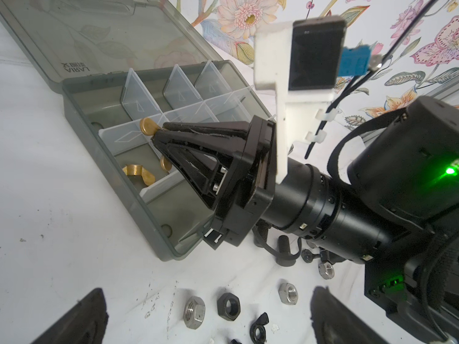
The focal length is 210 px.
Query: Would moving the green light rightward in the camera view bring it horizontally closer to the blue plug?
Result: no
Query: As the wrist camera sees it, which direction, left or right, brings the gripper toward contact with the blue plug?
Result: right
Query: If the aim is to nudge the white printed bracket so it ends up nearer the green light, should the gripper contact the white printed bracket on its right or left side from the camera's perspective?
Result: left
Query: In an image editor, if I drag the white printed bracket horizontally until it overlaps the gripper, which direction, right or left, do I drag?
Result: left
